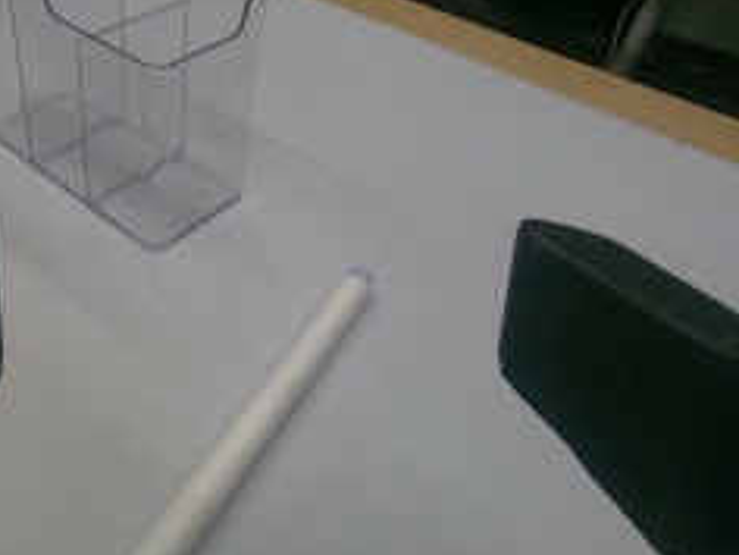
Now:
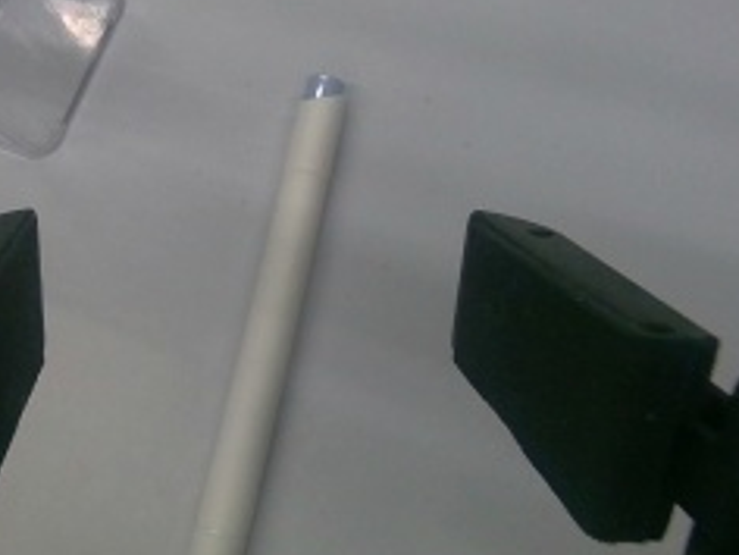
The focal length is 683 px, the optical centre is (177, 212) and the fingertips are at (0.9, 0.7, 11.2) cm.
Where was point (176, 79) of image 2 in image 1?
[259, 246]
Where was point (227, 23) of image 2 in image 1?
[304, 230]
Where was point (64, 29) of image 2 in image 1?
[194, 195]
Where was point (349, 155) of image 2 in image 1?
[364, 319]
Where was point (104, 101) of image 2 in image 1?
[206, 239]
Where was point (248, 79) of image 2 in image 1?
[309, 261]
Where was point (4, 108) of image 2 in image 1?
[135, 218]
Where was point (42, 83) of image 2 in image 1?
[168, 214]
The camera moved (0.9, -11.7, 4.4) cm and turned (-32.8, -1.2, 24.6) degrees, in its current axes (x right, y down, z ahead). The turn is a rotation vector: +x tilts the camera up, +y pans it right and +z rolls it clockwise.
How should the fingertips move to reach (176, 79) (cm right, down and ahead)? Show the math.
Same point in image 1: (259, 246)
Lens distortion: small
Corrected for the turn = (259, 246) rotated by (32.8, 1.2, -24.6) degrees = (202, -219)
Parallax in y = -219 - 79 = -298 px
Pixels from centre = -219 - 212 = -431 px
Depth = (focal length × move down - pixels from centre × move ahead) / parallax = (683 × (-11.7) - (-431) × 4.4) / (-298) = (-7991.1 - (-1896.4)) / (-298) = -6094.7 / (-298) = 20.5 cm
Right of the camera = (x - centre x) × depth / focal length = (176 - 177) × 20.5 / 683 = 0.0 cm
Down from the camera = (y - centre y) × depth / focal length = (79 - 212) × 20.5 / 683 = -4.0 cm
Offset = (right, down, depth) - fingertips = (0.0, -4.0, 20.5) - (0.9, 0.7, 11.2) = (-0.9, -4.7, 9.3) cm
Would closing now pinch that exact spot? no
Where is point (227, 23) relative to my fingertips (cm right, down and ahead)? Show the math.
Same point in image 1: (304, 230)
Lens distortion: small
Corrected for the turn = (304, 230) rotated by (32.8, 1.2, -24.6) degrees = (244, -266)
Parallax in y = -266 - 23 = -289 px
Pixels from centre = -266 - 212 = -478 px
Depth = (focal length × move down - pixels from centre × move ahead) / parallax = (683 × (-11.7) - (-478) × 4.4) / (-289) = (-7991.1 - (-2103.2)) / (-289) = -5887.9 / (-289) = 20.4 cm
Right of the camera = (x - centre x) × depth / focal length = (227 - 177) × 20.4 / 683 = 1.5 cm
Down from the camera = (y - centre y) × depth / focal length = (23 - 212) × 20.4 / 683 = -5.6 cm
Offset = (right, down, depth) - fingertips = (1.5, -5.6, 20.4) - (0.9, 0.7, 11.2) = (0.6, -6.3, 9.2) cm
Would closing now pinch that exact spot? no
